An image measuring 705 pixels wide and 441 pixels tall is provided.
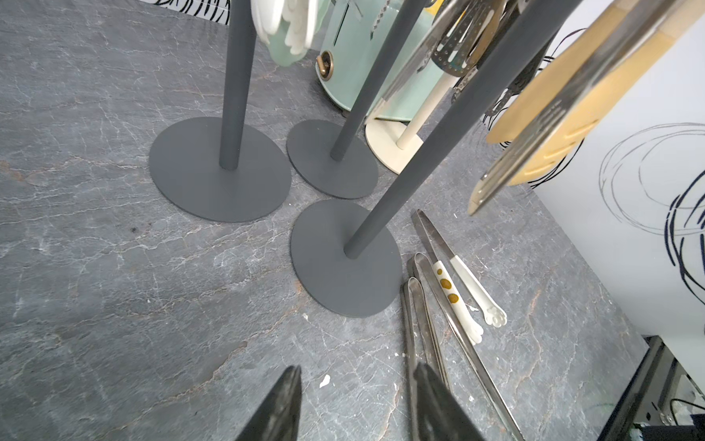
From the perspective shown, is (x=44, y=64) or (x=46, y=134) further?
(x=44, y=64)

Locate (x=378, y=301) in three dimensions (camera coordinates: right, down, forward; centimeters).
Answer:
(2.9, 8.3, 29.1)

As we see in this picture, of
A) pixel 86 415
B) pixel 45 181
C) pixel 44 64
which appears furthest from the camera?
pixel 44 64

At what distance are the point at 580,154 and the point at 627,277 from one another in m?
0.268

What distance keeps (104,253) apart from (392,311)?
0.263 meters

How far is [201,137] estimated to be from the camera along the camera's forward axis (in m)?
0.303

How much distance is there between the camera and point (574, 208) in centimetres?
62.1

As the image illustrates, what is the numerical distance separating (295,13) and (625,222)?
0.745 meters

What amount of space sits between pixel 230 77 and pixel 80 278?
0.590 ft

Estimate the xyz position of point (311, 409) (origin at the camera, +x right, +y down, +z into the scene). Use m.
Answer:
(-0.033, 0.143, 0.215)

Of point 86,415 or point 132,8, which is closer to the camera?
point 86,415

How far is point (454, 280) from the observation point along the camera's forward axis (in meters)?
0.365

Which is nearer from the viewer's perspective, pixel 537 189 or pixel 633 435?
pixel 633 435

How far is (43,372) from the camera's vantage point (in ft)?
0.544

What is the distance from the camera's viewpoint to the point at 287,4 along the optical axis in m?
0.117

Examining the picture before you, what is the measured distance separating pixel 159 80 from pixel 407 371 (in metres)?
0.417

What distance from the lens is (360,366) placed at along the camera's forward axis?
0.817ft

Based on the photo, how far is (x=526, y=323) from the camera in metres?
0.380

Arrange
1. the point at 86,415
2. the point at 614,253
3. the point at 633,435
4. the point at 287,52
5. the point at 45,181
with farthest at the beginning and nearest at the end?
the point at 614,253
the point at 633,435
the point at 45,181
the point at 86,415
the point at 287,52

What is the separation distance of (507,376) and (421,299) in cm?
13.9

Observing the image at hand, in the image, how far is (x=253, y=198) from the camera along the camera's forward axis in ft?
0.955

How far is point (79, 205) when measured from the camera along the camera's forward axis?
220mm

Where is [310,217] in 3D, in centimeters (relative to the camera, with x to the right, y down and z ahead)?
(-4.9, -0.2, 31.1)
